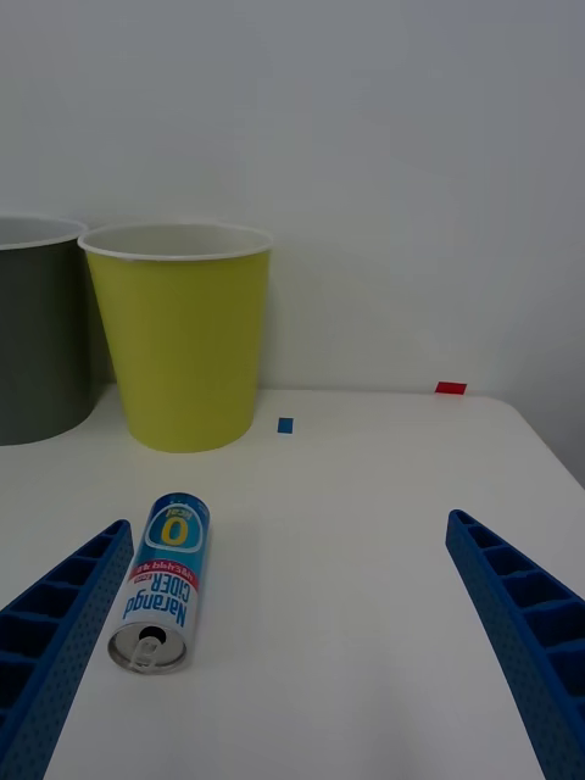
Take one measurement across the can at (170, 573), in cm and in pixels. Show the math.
Real span ≈ 13.5 cm
Endpoints: (143, 673), (191, 497)
Span in pixels = √((191 − 143)² + (673 − 497)²) = 182 px
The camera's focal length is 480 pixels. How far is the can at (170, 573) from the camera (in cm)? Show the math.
Depth = focal length × real span ÷ span in pixels = 480 × 13.5 ÷ 182 = 35.6 cm
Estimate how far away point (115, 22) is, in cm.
49.7
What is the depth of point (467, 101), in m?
0.539
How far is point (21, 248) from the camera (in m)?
0.457
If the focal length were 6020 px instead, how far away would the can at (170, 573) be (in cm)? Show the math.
Depth = focal length × real span ÷ span in pixels = 6020 × 13.5 ÷ 182 = 446.5 cm
